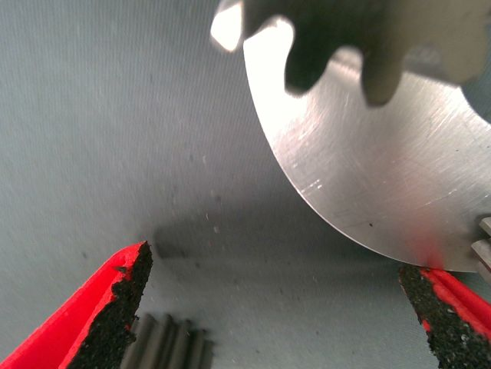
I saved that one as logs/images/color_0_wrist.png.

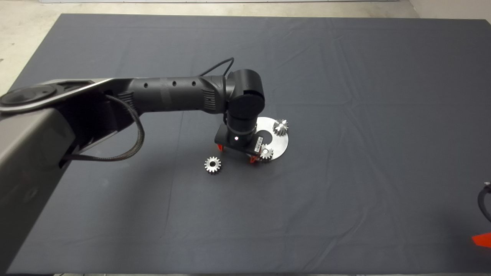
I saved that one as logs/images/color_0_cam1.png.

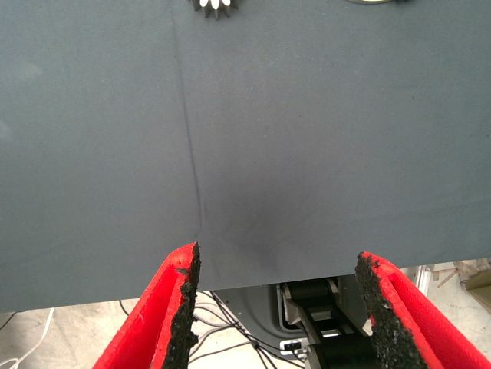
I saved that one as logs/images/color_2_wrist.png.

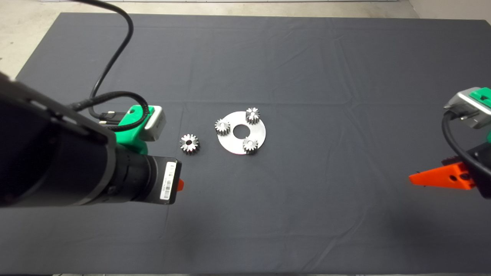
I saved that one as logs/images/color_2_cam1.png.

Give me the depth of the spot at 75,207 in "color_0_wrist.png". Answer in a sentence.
That's 99 millimetres.
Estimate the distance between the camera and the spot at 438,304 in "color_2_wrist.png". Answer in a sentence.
It's roughly 1209 millimetres from the lens.
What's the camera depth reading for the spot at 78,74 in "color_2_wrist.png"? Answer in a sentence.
I'd estimate 271 millimetres.
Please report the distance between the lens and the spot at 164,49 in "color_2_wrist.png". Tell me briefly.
Roughly 268 millimetres.
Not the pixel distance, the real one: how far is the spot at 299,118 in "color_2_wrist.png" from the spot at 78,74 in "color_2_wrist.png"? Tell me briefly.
About 208 millimetres.
